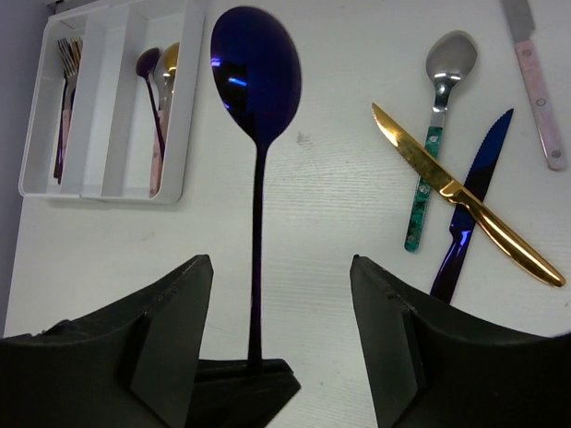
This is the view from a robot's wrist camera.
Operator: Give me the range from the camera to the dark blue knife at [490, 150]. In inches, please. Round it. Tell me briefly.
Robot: Around 12 inches.
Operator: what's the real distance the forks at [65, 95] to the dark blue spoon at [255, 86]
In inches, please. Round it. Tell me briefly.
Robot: roughly 21 inches
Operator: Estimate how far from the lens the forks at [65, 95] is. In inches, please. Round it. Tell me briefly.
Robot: 21 inches, roughly.
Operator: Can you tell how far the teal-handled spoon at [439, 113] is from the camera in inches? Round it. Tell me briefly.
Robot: The depth is 13 inches.
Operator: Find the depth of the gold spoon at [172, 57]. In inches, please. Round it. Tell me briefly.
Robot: I'd estimate 18 inches.
